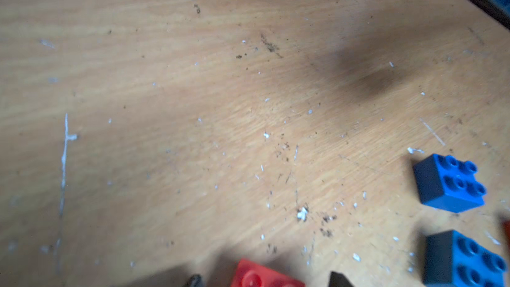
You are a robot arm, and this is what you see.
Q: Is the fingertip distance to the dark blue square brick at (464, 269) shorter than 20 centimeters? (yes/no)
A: yes
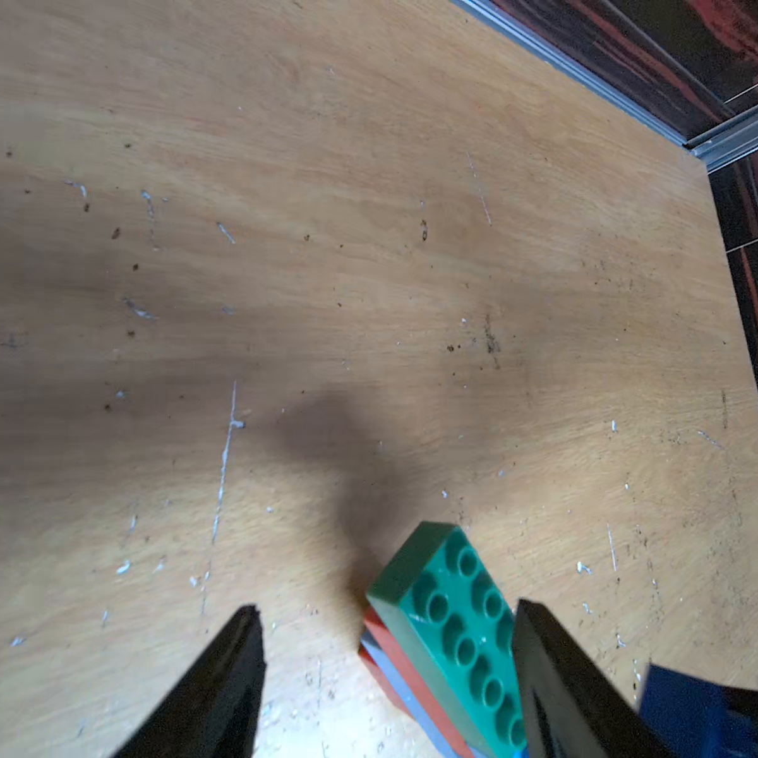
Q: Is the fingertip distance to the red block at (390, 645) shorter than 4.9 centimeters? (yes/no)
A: no
